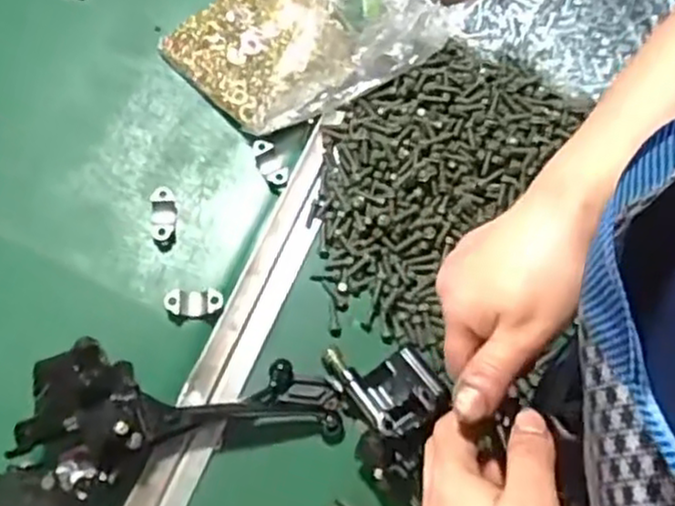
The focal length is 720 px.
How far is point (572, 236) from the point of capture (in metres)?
0.37

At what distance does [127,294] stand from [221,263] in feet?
0.26

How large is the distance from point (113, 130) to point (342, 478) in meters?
0.34

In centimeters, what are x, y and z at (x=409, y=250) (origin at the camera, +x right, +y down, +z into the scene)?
(5.8, -0.4, 59.9)

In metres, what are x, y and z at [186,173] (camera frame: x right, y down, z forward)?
(-0.130, -0.069, 0.607)

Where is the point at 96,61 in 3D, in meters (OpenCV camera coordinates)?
(-0.221, -0.175, 0.629)

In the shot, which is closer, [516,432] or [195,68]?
[516,432]

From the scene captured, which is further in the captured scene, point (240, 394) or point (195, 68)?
point (195, 68)

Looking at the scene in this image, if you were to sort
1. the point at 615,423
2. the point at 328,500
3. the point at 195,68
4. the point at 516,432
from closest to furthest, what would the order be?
the point at 615,423
the point at 516,432
the point at 328,500
the point at 195,68

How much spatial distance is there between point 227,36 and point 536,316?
0.38m

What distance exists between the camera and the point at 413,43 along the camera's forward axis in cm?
62.3

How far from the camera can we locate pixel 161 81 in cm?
62.7

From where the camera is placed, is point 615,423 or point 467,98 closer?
point 615,423

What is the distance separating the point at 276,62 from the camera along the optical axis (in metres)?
0.60

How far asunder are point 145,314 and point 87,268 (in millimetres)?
61

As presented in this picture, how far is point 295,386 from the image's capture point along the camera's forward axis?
57.0 centimetres

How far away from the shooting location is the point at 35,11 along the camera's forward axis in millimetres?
633

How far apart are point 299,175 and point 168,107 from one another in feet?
0.43

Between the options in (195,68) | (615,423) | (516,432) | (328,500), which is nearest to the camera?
(615,423)

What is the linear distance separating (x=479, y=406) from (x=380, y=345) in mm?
222

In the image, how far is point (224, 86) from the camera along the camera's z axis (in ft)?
1.99

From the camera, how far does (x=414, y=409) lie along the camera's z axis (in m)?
0.53

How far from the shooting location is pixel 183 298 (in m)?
0.57
